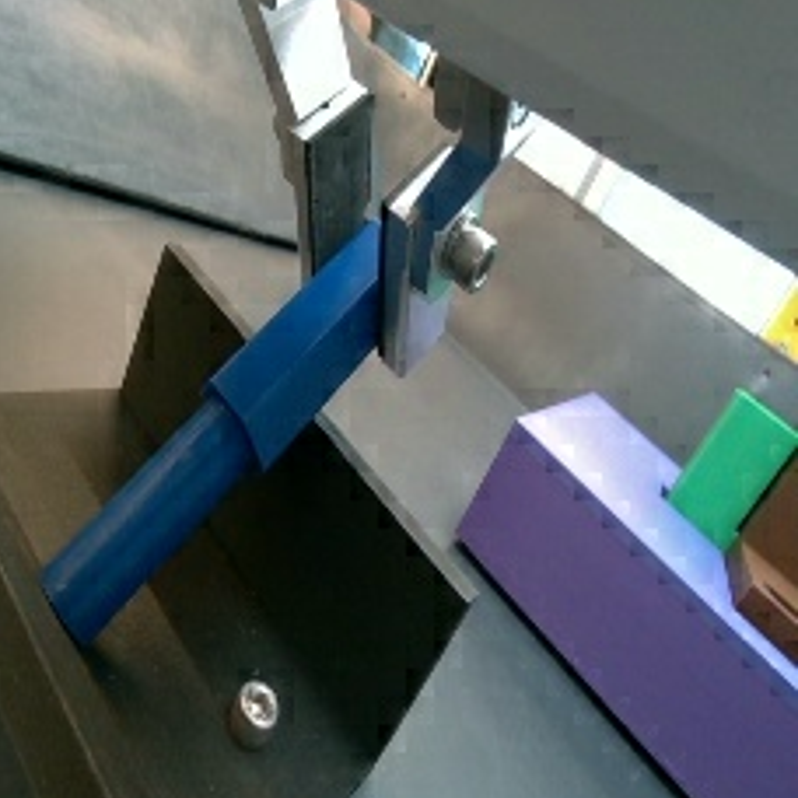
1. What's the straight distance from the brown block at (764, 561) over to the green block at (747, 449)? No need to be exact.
42 millimetres.
